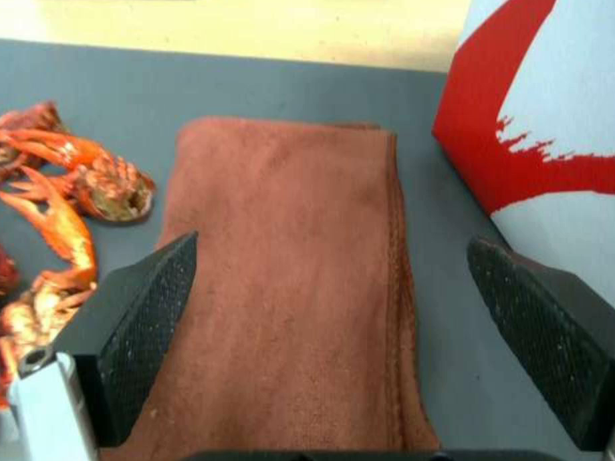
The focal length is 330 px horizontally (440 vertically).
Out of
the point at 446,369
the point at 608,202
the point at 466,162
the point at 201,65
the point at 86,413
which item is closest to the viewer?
the point at 86,413

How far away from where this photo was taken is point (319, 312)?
0.14 metres

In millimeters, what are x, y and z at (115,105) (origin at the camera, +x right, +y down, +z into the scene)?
(-162, -79, 271)

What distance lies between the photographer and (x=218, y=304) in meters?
0.15

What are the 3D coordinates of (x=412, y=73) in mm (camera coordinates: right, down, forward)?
(97, -110, 306)

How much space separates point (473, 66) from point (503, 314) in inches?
4.86

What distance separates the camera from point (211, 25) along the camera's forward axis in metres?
0.37

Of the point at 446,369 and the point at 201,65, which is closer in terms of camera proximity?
the point at 446,369

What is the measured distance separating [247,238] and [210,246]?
1.8 cm

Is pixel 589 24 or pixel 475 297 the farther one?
pixel 475 297

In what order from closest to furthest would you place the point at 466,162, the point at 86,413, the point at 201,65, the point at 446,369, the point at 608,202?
the point at 86,413
the point at 608,202
the point at 446,369
the point at 466,162
the point at 201,65

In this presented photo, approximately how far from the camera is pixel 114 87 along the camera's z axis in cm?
28.6

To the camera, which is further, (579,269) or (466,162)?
(466,162)

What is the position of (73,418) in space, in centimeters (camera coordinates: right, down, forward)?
(-4.3, 2.6, 5.9)

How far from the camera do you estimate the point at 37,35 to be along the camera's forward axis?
348 mm

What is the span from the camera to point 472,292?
0.17 m

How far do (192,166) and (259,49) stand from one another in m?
0.17

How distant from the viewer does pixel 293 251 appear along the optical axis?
0.17 m

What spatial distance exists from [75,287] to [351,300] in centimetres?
12.6

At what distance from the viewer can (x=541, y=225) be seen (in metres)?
0.15

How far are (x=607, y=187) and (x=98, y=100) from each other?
1.095 ft

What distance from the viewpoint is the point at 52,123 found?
22.3 cm
